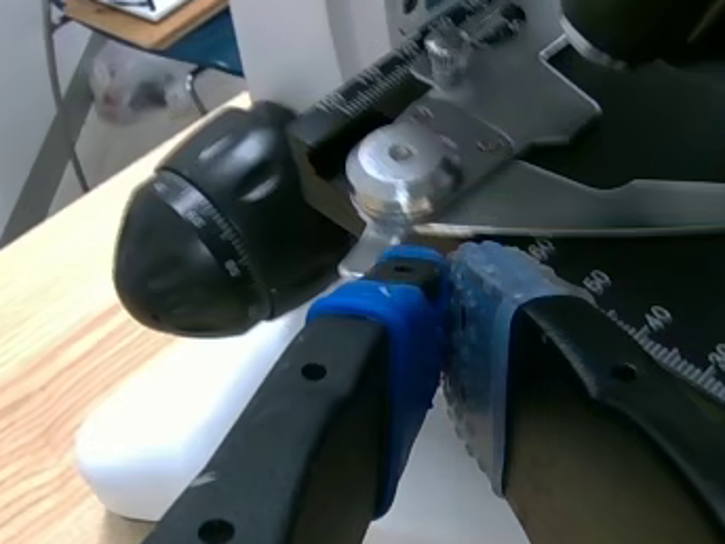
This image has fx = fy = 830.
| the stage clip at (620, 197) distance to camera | 12 cm |
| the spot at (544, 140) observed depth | 13 cm |
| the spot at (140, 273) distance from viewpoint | 20 cm |
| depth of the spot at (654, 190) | 12 cm |
